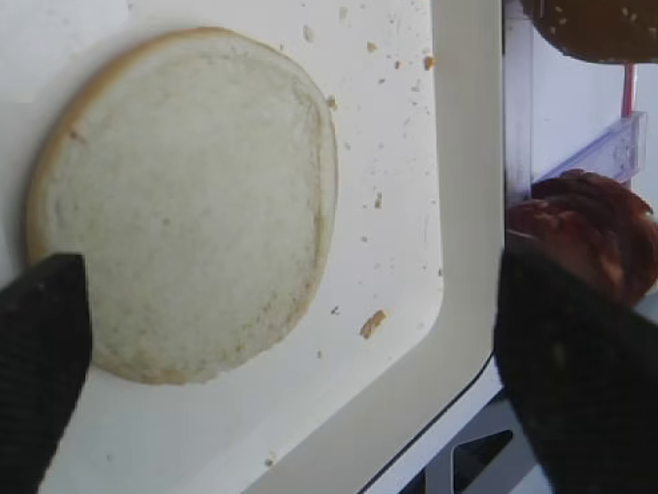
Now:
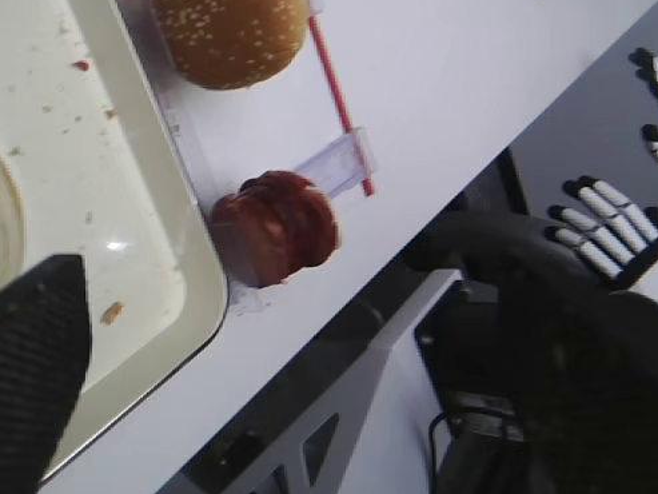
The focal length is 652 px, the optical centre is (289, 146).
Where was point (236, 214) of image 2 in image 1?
[551, 231]
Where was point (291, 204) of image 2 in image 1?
[621, 235]
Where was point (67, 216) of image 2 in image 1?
[359, 197]
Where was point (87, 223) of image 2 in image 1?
[376, 207]
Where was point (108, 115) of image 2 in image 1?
[426, 64]
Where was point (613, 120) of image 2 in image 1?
out of view
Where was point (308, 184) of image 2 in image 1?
[647, 209]
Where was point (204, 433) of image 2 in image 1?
[418, 465]
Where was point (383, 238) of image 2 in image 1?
hidden
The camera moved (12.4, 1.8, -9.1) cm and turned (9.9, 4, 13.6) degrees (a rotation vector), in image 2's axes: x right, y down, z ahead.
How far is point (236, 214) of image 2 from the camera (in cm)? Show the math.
Match in image 1: (551, 231)
Lens distortion: small
Without the rotation = (551, 231) rotated by (-9.9, -4, -13.6) degrees = (532, 284)
Parallax in x = 532 − 236 = 296 px
Pixels from centre = 532 − 289 = 243 px
Depth = (focal length × move right − pixels from centre × move ahead) / parallax = (652 × 12.4 − 243 × (-9.1)) / 296 = (8084.8 − (-2211.3)) / 296 = 10296.1 / 296 = 34.8 cm
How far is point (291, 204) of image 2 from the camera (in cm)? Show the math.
Match in image 1: (621, 235)
Lens distortion: small
Without the rotation = (621, 235) rotated by (-9.9, -4, -13.6) degrees = (599, 271)
Parallax in x = 599 − 291 = 308 px
Pixels from centre = 599 − 289 = 310 px
Depth = (focal length × move right − pixels from centre × move ahead) / parallax = (652 × 12.4 − 310 × (-9.1)) / 308 = (8084.8 − (-2821)) / 308 = 10905.8 / 308 = 35.4 cm
